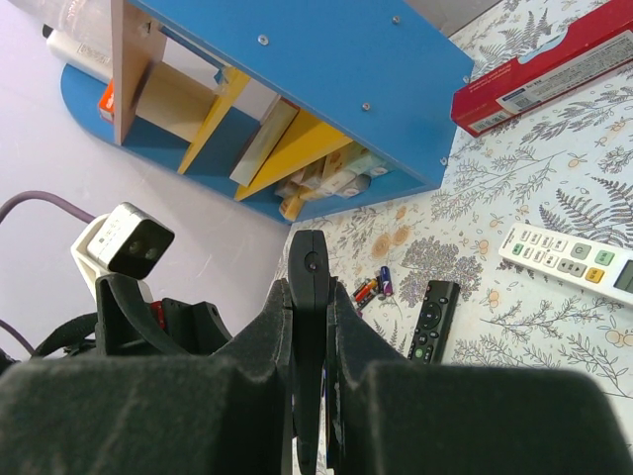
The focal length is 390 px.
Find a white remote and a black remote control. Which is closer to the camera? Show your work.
White remote: pixel (589, 264), depth ≈ 28.1 cm
Black remote control: pixel (433, 322), depth ≈ 39.5 cm
Comparison: 28.1 < 39.5
Closer: white remote
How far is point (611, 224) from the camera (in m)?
0.298
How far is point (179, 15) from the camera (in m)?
0.354
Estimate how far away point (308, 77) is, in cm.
41.5
